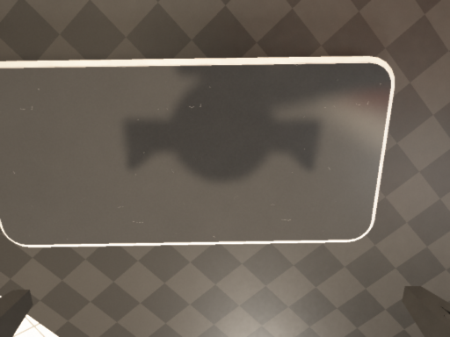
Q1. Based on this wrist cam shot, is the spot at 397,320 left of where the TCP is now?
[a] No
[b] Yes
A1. a

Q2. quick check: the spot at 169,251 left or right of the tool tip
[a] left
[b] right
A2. a

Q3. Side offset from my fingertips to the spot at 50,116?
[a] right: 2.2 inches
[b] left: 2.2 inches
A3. b

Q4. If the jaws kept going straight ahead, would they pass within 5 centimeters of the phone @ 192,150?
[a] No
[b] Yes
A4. b

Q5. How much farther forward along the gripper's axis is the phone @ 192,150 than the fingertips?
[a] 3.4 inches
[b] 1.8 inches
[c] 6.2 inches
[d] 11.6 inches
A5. b

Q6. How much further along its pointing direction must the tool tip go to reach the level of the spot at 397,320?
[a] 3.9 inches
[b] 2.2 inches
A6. b

